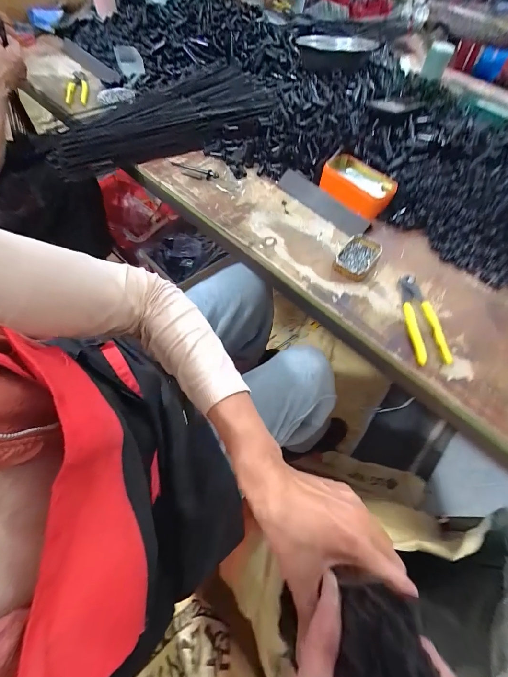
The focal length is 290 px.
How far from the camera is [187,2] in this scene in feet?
2.810

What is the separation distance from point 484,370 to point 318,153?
1.700 ft

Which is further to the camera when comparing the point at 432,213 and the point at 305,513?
the point at 432,213

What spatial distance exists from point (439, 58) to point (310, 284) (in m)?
0.918

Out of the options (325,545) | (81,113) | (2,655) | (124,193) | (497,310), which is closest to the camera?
(2,655)

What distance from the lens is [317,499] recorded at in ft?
0.778

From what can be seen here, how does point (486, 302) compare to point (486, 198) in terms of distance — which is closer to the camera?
point (486, 302)

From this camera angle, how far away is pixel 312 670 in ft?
0.537

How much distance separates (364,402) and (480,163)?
815mm

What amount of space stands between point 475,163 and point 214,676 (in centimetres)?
114.0

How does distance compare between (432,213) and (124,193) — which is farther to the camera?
(124,193)

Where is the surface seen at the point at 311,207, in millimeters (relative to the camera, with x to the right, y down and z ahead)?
(119, -270, 598)

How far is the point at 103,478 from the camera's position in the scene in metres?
0.217

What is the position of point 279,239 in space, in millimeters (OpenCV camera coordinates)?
(48, -184, 539)

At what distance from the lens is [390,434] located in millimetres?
1098

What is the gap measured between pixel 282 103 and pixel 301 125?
9.3cm

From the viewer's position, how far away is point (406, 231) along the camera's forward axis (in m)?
0.576

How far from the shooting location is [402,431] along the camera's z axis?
1.083 meters

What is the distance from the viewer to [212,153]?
65.3 cm

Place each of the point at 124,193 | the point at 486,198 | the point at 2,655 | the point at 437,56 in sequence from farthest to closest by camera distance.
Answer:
1. the point at 124,193
2. the point at 437,56
3. the point at 486,198
4. the point at 2,655

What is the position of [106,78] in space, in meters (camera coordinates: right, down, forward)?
(-0.382, -0.677, 0.765)

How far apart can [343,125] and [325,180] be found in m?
0.134

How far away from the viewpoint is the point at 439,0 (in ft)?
5.284
